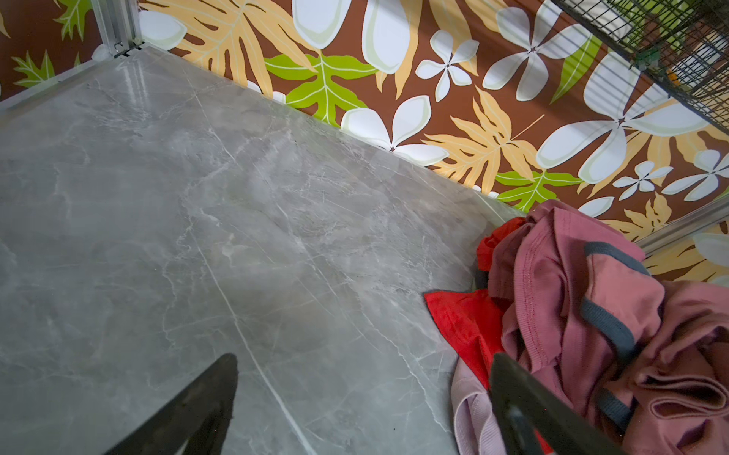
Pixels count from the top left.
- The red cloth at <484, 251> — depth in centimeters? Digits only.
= 38
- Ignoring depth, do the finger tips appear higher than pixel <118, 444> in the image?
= Yes.
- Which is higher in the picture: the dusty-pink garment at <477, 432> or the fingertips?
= The fingertips.
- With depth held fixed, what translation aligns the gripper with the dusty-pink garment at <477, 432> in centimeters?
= right by 11 / down by 19
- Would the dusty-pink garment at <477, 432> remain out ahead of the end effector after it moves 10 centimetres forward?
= No.
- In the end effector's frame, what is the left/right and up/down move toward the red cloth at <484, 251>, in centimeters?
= right by 19 / down by 12
